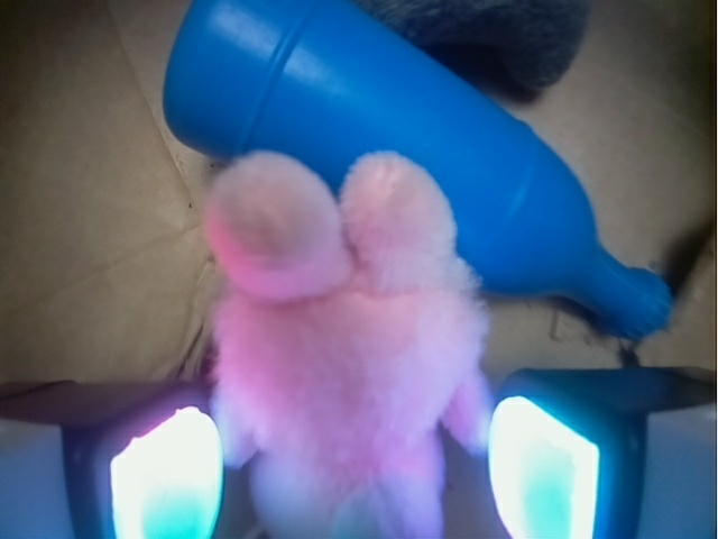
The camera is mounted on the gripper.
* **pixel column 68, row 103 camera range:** 5.1in
